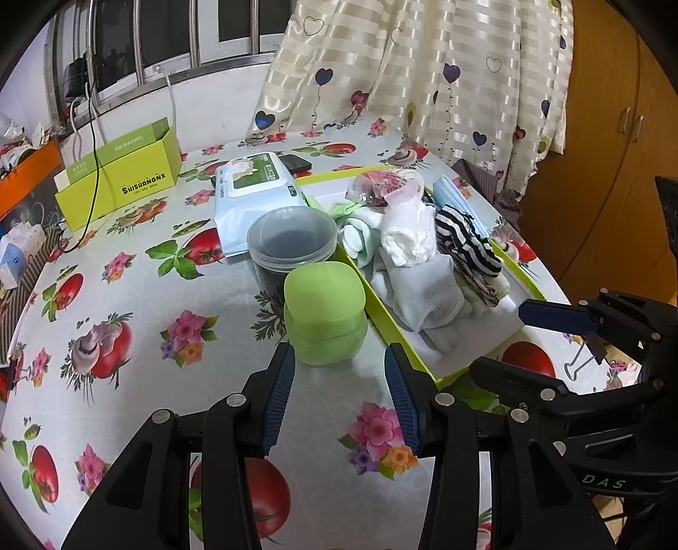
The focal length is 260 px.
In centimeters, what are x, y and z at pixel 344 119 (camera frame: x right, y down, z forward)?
(1.9, -41.7, 56.5)

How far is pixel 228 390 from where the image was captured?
0.17 metres

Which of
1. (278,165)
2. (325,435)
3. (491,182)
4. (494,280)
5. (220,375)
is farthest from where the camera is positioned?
(491,182)

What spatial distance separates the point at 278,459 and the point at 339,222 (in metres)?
0.19

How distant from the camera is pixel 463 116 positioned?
60.4 centimetres

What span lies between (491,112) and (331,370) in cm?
82.8

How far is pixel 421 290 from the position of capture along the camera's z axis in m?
0.18

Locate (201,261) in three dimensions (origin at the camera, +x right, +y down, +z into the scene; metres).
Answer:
(-0.146, -0.024, 0.254)

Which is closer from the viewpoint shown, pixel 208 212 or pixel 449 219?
pixel 449 219

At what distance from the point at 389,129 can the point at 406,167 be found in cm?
12.5

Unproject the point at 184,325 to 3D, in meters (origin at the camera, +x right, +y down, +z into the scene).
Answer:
(-0.134, 0.037, 0.200)

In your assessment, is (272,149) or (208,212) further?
(272,149)

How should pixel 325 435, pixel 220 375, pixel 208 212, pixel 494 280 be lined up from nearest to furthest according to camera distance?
pixel 325 435 → pixel 220 375 → pixel 494 280 → pixel 208 212

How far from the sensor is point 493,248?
23.5 cm

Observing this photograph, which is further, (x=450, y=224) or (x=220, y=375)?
(x=450, y=224)

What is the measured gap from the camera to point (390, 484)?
4.98 inches

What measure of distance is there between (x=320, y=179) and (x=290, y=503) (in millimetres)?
341

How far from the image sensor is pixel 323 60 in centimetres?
39.3

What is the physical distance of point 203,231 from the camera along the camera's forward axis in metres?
0.29

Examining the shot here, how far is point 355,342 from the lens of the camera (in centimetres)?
16.6

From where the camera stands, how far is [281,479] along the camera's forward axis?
12.7 cm

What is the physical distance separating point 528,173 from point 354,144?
0.66 m

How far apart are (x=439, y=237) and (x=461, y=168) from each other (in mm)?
563
